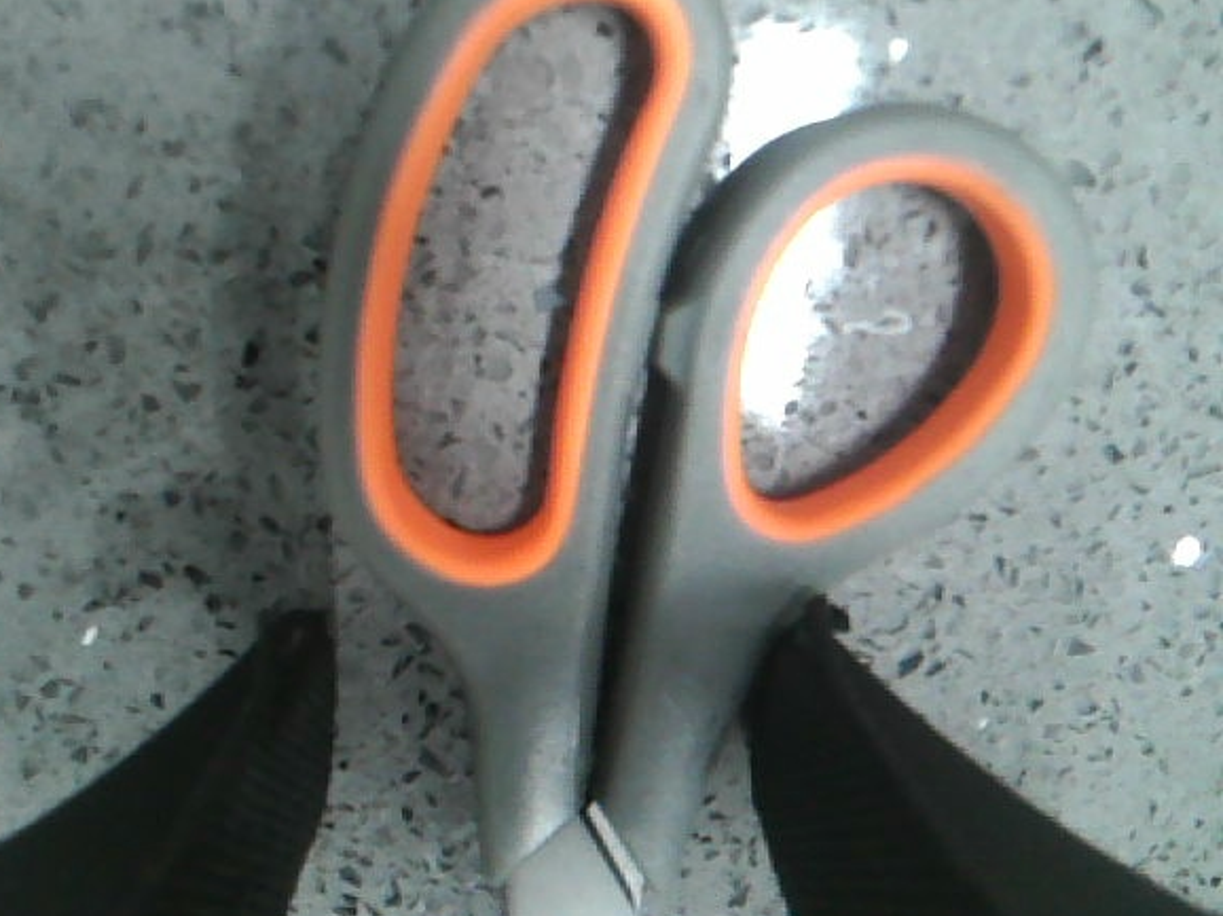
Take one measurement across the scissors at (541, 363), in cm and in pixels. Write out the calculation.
True size: about 6.7 cm
Edge pixels: (344, 208), (824, 586)
Size in pixels = sqrt((824 - 344)^2 + (586 - 208)^2) = 611 px
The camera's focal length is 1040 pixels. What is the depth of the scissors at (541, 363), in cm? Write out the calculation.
Distance = focal length * true size / size in pixels = 1040 * 6.7 / 611 = 11.4 cm
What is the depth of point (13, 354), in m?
0.12
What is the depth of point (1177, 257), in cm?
12.0
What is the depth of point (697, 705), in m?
0.12
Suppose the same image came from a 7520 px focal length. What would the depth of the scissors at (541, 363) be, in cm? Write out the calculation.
Distance = focal length * true size / size in pixels = 7520 * 6.7 / 611 = 82.5 cm
